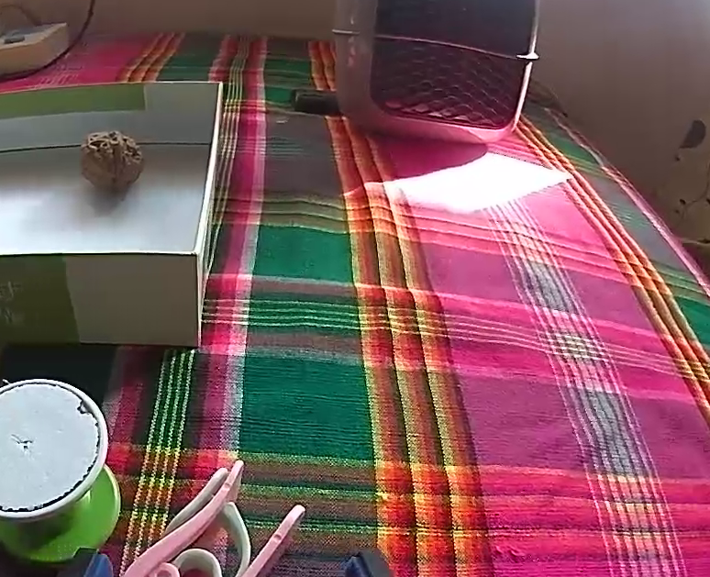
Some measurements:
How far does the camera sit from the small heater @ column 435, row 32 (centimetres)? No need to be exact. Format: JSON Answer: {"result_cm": 29}
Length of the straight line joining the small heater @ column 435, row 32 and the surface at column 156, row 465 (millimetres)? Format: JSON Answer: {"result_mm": 262}
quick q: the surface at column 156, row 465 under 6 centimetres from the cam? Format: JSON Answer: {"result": false}
